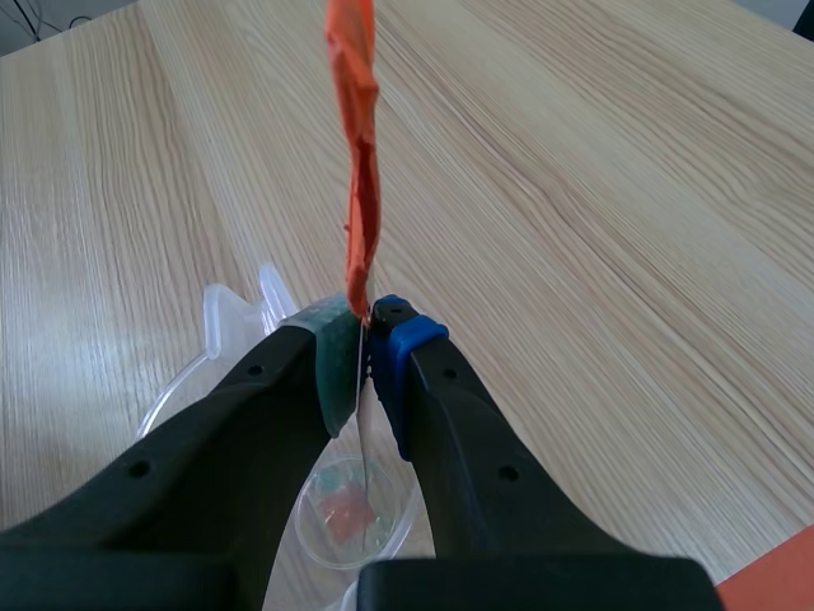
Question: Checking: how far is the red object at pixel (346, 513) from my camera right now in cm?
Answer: 21.9

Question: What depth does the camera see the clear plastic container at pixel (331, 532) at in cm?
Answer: 21.6

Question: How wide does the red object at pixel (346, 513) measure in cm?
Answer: 2.1

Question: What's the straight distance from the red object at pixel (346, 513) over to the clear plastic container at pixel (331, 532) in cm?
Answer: 1.0

